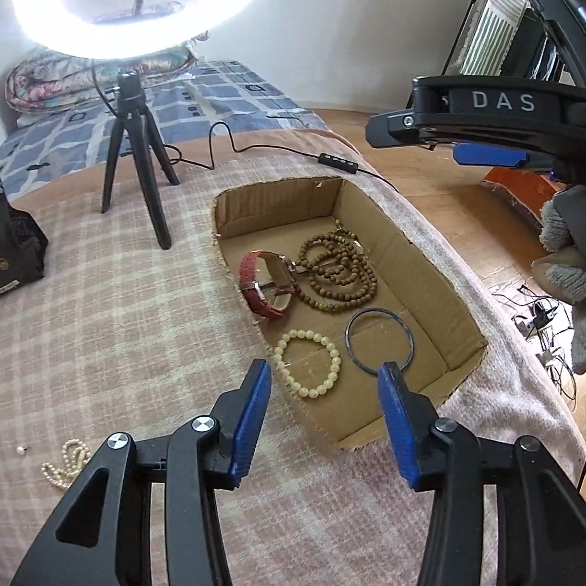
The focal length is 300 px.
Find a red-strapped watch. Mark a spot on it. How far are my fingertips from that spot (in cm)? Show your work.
Where the fingertips would meet: pixel (321, 369), depth ≈ 13.1 cm
Red-strapped watch: pixel (279, 266), depth ≈ 26.8 cm
Ahead = object depth - fingertip depth = 26.8 - 13.1 = 13.7 cm
Right of the fingertips ≈ -3.8 cm
Down from the fingertips ≈ -5.9 cm
Distance = √(ahead² + right² + down²) = √(13.7² + (-3.8)² + (-5.9)²) = 15.4 cm
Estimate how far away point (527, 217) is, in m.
1.273
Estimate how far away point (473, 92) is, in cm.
7.7
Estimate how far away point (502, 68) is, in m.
1.329
